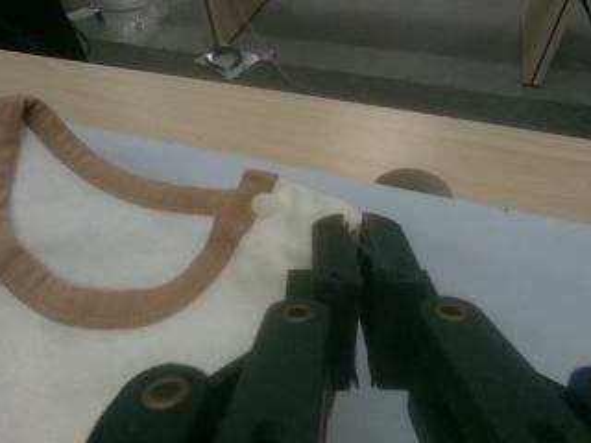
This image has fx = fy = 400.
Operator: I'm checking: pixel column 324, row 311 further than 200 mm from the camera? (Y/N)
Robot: N
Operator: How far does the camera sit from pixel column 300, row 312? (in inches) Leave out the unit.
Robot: 2.8
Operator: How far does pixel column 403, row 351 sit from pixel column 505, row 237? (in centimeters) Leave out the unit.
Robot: 14.4
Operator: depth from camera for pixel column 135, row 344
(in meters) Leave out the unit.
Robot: 0.114
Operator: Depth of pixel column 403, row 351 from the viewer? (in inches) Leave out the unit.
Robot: 3.0
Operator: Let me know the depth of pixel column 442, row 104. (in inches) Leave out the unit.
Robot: 52.6
